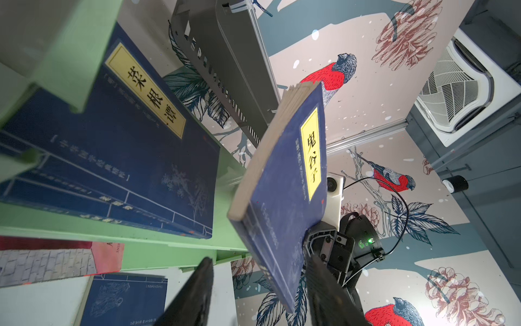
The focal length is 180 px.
**If this image were displayed normally, would the angled navy book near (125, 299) show up on the right or left half?
A) left
B) right**
A

**If the photo were flipped horizontally, which side would the angled navy book be on, left or right?
A) left
B) right**
B

